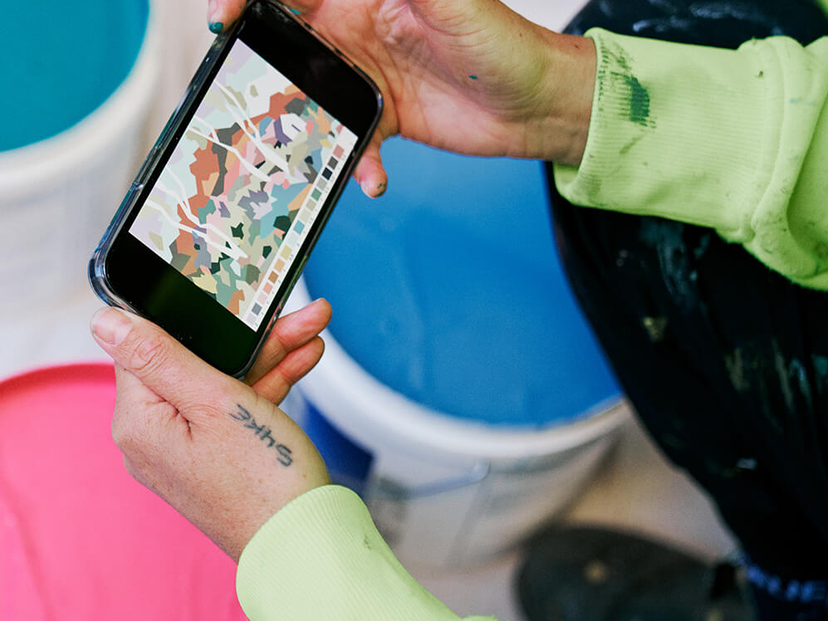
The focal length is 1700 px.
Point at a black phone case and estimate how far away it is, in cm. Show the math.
Location: (178, 126)
Opposite edges: (127, 311), (316, 31)
Apparent size = sqrt((316 - 127)^2 + (311 - 31)^2) = 338 px
Actual size ≈ 16.8 cm
Depth = focal length * actual size / apparent size = 1700 * 16.8 / 338 = 84.5 cm
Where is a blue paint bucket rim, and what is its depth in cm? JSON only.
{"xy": [1, 163], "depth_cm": 106.4}
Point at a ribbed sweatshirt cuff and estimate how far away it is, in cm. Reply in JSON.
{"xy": [331, 590], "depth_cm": 76.2}
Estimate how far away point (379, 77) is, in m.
0.96
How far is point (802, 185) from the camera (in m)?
0.89
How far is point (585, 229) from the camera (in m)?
0.96
